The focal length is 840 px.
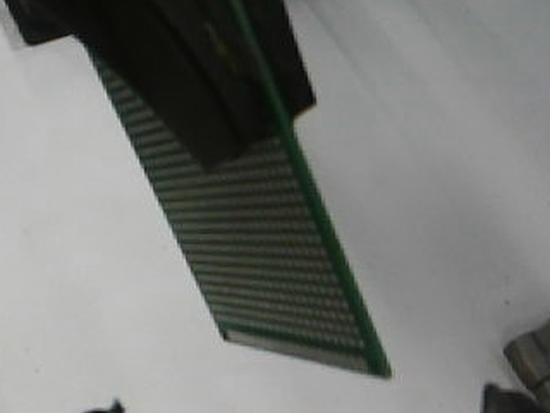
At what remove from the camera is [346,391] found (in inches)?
12.66

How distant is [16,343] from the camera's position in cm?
32.1

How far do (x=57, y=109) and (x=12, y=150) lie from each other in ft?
0.092

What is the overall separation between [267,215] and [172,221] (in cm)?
4.8

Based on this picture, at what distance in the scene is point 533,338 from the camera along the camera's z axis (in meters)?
0.328

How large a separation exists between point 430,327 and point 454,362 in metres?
0.017

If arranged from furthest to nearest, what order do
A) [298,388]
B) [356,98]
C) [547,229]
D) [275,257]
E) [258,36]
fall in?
[356,98] > [547,229] > [298,388] > [275,257] > [258,36]

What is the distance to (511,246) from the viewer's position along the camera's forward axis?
36.1 centimetres

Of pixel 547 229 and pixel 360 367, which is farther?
pixel 547 229

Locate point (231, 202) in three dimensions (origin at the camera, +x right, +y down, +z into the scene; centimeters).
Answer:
(-0.8, -0.1, 16.2)

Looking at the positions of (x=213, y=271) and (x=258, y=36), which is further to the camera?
(x=213, y=271)

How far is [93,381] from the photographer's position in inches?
12.44

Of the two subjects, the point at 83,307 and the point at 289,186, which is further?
the point at 83,307

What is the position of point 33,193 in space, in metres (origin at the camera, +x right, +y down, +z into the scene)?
(-0.100, -0.005, 0.355)

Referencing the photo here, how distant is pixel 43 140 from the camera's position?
0.369m

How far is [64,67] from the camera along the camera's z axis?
39.1 cm

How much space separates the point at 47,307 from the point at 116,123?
0.300ft

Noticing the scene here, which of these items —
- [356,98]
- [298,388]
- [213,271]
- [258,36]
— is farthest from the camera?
[356,98]

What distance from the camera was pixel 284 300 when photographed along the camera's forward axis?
0.167 meters

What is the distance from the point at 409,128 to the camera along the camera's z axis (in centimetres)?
38.9

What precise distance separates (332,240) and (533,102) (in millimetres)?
287

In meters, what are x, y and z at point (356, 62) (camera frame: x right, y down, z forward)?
(0.039, -0.068, 0.406)

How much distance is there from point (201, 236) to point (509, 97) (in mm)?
260
